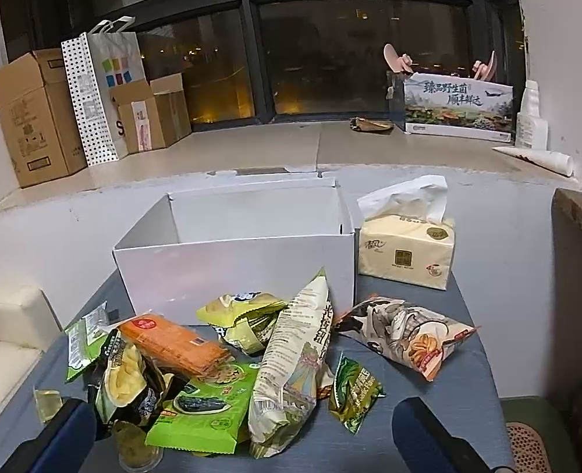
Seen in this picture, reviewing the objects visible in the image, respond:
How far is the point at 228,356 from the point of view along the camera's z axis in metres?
0.357

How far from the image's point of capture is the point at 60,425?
7.3cm

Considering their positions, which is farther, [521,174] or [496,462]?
[521,174]

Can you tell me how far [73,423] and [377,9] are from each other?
3.888 feet

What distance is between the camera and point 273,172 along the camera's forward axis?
24.39 inches

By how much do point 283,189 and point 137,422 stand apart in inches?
16.02

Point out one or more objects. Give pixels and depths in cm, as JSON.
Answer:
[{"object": "cow-print bag", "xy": [410, 333], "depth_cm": 30.7}, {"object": "open white box", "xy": [236, 269], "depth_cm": 40.2}, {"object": "tissue pack", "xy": [407, 252], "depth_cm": 46.8}, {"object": "orange cracker pack", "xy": [174, 345], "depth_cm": 34.6}, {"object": "tall white bag", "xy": [297, 368], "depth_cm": 29.3}, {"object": "green seaweed pack", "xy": [206, 409], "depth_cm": 27.0}]

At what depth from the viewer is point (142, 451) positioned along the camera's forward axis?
261 mm

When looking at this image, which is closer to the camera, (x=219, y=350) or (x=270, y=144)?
(x=219, y=350)

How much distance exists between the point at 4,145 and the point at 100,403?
1003mm

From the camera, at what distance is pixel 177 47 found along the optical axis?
103.4 centimetres

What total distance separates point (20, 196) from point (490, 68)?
1.307 meters

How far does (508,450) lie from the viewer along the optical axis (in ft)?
0.806

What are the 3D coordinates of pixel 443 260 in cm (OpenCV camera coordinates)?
(20.5, 2.5, 44.8)

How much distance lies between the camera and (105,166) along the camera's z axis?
871 mm

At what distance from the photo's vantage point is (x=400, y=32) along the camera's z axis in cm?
94.1

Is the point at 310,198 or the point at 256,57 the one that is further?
the point at 256,57

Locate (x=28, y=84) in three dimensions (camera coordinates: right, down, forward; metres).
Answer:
(-0.683, -0.460, 0.724)
